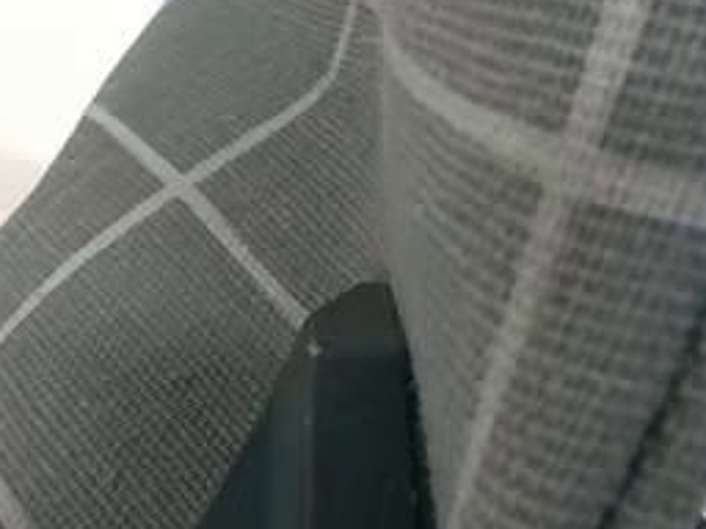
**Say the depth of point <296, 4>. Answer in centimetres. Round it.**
13 cm

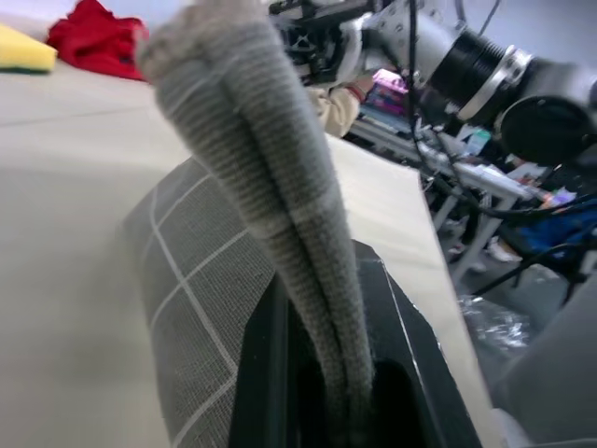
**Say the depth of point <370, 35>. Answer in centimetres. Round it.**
29 cm

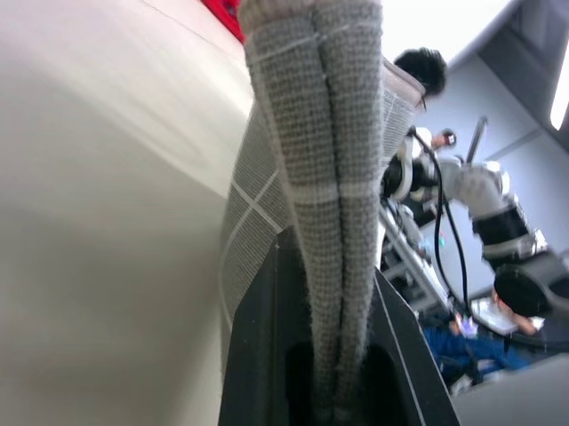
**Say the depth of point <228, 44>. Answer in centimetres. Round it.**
56 cm

